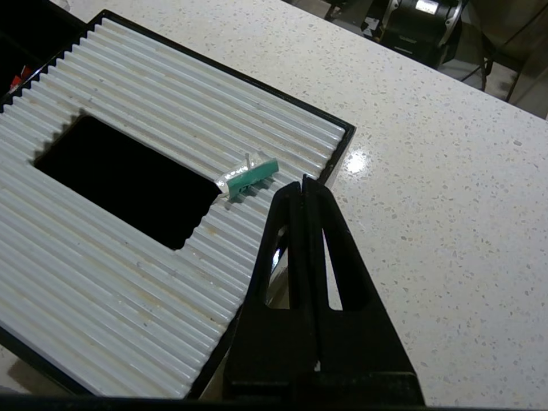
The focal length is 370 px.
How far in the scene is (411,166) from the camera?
32.5cm

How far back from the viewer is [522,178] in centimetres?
32.4

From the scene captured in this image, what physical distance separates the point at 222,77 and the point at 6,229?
100 mm

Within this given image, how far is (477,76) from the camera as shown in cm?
114.4

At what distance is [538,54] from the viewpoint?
1.299m

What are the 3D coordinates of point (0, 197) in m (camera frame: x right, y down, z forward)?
(-0.099, -0.003, 0.133)

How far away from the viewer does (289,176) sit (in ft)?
0.458

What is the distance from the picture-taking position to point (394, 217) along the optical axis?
1.000ft

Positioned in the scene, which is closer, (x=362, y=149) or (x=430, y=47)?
(x=362, y=149)

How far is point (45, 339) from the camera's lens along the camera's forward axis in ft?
0.372

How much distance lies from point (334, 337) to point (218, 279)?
55 mm

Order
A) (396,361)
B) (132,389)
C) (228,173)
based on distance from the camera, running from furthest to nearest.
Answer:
(228,173), (132,389), (396,361)

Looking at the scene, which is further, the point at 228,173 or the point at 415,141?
the point at 415,141

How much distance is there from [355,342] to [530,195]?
0.319 m

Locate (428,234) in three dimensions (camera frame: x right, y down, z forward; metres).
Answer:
(0.125, 0.023, 0.299)

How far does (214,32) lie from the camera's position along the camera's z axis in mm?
385

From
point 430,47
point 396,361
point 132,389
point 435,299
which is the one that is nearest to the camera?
point 396,361

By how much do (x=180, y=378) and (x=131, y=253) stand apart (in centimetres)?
4.4

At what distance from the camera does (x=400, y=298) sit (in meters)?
0.277

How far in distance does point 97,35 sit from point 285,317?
15.9 centimetres

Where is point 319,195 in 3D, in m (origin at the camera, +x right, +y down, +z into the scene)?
(0.014, -0.003, 0.117)

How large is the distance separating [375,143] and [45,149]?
265mm

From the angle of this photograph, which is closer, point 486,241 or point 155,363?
point 155,363
